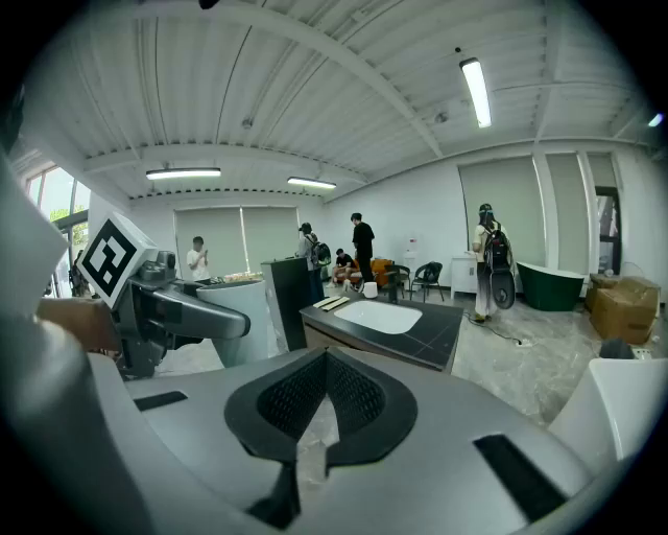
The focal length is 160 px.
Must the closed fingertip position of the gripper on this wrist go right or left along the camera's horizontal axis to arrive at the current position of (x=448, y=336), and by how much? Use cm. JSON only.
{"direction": "right", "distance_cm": 42.8}

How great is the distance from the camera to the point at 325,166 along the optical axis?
9.180ft

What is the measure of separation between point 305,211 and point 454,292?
4.340 metres

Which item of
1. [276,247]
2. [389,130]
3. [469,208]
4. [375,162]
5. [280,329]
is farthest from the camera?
[276,247]

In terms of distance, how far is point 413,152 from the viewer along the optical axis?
8.054ft

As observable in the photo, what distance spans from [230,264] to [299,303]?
321.4 cm

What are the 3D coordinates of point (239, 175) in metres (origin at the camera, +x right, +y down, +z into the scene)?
(-1.896, -1.891, 2.674)

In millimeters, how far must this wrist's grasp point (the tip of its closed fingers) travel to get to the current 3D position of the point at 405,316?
715

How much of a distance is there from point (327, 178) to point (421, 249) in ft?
9.152

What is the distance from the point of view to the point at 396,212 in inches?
133.43

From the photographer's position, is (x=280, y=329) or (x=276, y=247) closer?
(x=280, y=329)

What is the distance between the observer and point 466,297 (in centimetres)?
228.4

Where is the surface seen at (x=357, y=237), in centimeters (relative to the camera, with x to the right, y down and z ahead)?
(47.1, -56.4, 291.5)

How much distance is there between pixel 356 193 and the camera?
4.083 metres

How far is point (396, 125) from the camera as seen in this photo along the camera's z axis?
1748 mm

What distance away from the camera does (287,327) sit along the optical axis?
1.430 m

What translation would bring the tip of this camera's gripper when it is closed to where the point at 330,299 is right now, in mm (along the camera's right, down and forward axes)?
(-8, 164, 954)

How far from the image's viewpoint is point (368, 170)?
3304 mm

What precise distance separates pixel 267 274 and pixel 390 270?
2.354 m

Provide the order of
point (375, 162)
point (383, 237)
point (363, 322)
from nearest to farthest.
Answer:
point (363, 322) → point (375, 162) → point (383, 237)

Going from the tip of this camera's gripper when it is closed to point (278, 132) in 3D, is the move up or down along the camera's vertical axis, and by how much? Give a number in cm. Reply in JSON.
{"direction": "up", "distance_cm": 193.8}

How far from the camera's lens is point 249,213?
3.824 metres

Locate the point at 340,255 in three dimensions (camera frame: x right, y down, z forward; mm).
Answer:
(210, -309, 3979)

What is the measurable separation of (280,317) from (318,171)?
268.9 cm

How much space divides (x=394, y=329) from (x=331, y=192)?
4745 mm

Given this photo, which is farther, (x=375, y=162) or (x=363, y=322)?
(x=375, y=162)

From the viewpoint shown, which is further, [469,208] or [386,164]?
[386,164]
